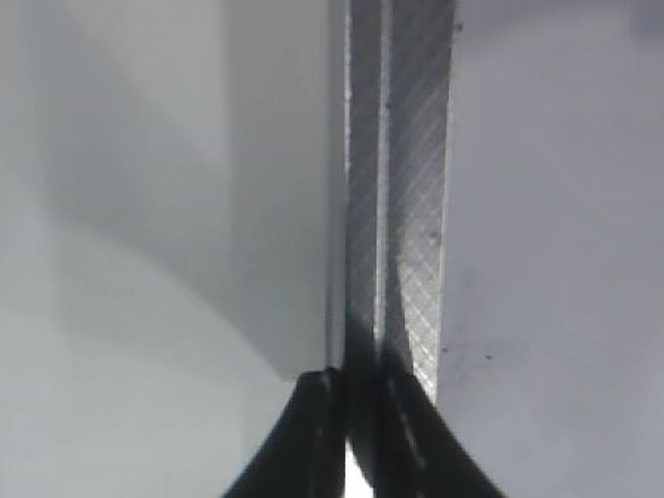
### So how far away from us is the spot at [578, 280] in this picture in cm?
around 13.0 cm

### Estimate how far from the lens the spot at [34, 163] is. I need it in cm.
around 11.3 cm

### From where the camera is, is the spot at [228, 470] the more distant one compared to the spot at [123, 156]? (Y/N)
Y

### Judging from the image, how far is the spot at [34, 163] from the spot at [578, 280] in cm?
around 9.3 cm

